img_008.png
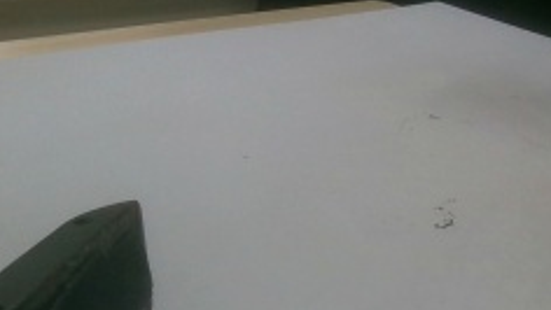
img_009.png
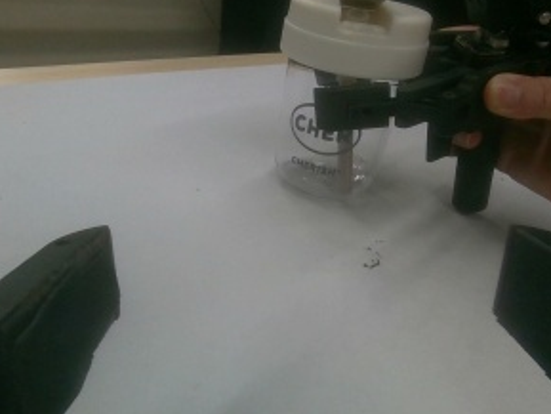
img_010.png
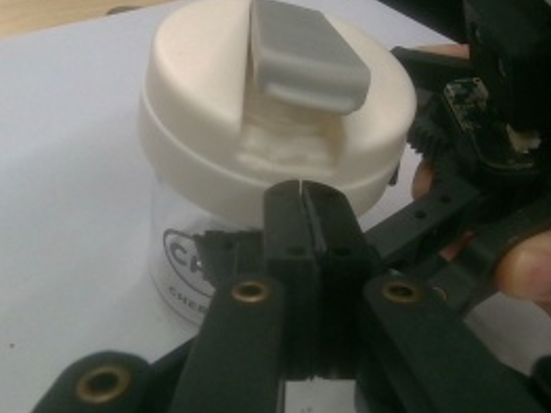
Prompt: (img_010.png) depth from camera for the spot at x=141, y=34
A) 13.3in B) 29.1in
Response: A) 13.3in

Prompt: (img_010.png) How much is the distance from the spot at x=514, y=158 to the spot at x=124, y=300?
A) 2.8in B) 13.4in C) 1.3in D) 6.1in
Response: D) 6.1in

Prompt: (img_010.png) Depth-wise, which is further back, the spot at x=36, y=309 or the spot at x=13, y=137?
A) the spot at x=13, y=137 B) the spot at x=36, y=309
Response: A) the spot at x=13, y=137

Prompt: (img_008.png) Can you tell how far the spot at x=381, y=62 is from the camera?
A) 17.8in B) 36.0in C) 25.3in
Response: A) 17.8in

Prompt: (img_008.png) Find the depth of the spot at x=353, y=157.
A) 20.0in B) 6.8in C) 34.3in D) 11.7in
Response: D) 11.7in

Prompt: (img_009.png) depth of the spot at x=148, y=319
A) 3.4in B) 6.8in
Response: B) 6.8in

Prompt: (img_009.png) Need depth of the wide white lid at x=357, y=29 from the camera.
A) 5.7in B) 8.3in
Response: B) 8.3in

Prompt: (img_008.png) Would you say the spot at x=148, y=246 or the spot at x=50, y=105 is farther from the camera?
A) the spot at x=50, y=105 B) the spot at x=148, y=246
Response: A) the spot at x=50, y=105

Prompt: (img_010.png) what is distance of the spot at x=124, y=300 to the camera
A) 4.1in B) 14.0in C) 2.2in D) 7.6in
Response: D) 7.6in

